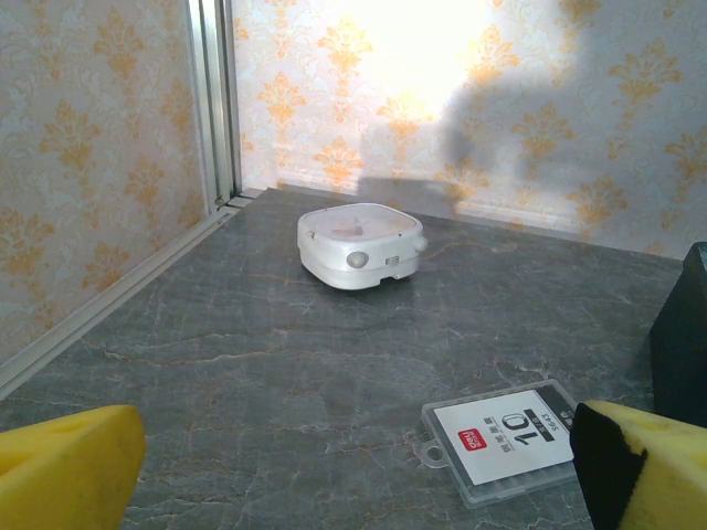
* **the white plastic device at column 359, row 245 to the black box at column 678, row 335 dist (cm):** 20.7
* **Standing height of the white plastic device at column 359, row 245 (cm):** 5.0
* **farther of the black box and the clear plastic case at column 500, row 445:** black box
